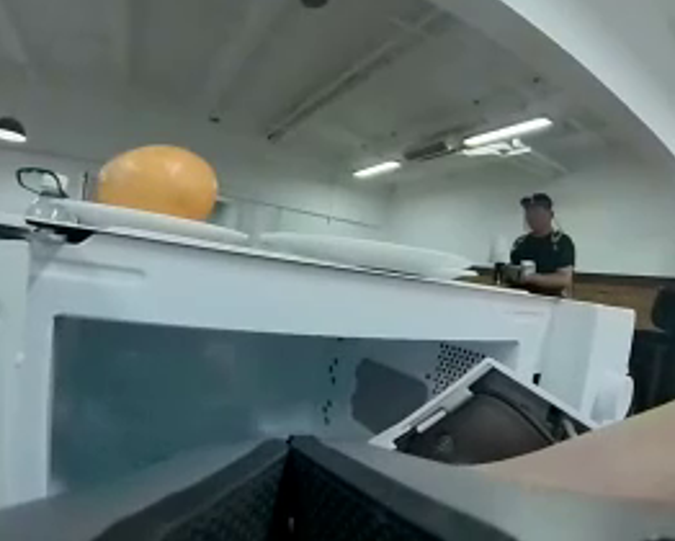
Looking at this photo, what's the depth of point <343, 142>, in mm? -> 5072 millimetres
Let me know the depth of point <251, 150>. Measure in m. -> 4.905 metres
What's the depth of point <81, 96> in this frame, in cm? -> 390.2 centimetres
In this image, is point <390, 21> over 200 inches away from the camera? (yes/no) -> no
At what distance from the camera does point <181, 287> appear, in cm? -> 14.0 centimetres
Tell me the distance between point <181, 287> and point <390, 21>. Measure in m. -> 3.334 metres
